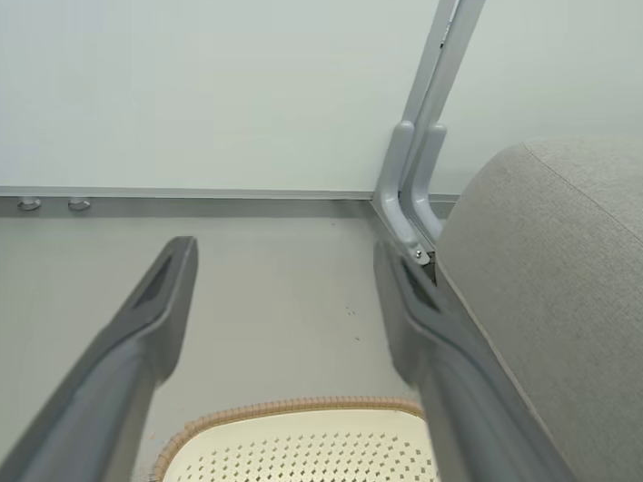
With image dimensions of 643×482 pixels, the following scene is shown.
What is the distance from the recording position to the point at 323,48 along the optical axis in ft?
2.316

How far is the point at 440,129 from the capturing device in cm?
85.4

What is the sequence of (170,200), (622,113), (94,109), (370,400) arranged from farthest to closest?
(622,113) > (170,200) > (94,109) > (370,400)

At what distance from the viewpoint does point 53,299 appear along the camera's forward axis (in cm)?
63.6

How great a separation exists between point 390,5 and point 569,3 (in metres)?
0.325

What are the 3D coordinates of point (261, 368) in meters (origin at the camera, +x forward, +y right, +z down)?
(0.629, -0.085, 0.181)

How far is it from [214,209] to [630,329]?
685mm

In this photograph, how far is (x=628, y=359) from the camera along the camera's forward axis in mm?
431

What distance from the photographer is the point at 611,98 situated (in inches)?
36.77

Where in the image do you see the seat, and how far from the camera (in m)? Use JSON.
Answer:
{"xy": [598, 298], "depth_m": 0.464}

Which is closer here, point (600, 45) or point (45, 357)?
point (45, 357)

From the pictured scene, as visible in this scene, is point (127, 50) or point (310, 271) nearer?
point (127, 50)

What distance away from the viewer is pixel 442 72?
0.792m

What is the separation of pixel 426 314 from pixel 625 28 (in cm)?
100.3

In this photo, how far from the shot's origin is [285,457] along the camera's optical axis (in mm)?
462

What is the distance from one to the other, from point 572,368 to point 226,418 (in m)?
0.352

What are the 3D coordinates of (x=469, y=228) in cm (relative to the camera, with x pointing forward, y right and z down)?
(64.9, 20.6, -1.8)

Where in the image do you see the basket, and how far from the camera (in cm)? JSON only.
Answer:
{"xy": [290, 471], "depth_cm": 47.7}

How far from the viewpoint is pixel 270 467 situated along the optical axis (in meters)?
0.465
